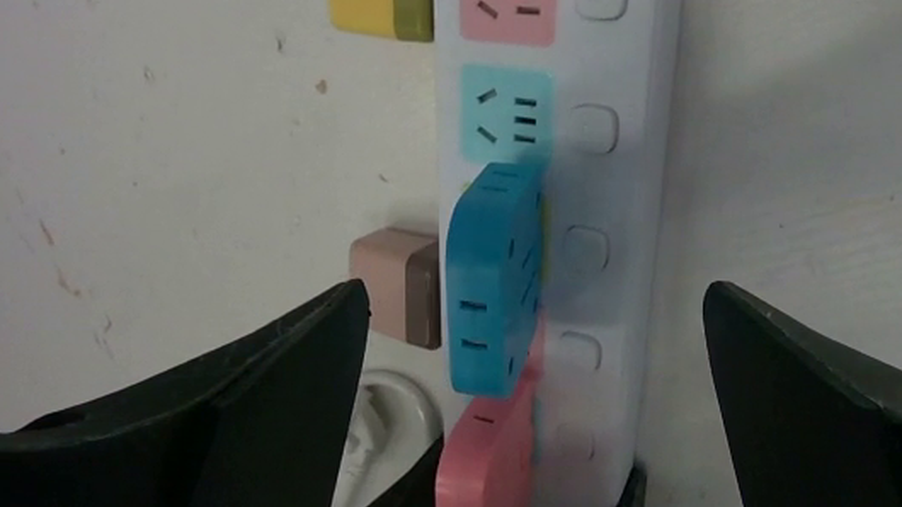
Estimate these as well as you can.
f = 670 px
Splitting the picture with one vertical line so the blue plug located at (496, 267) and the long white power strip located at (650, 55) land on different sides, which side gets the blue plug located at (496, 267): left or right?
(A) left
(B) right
A
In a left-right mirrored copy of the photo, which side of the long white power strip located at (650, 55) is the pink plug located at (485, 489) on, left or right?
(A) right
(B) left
A
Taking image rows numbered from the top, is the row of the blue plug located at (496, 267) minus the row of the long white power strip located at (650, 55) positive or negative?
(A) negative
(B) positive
B
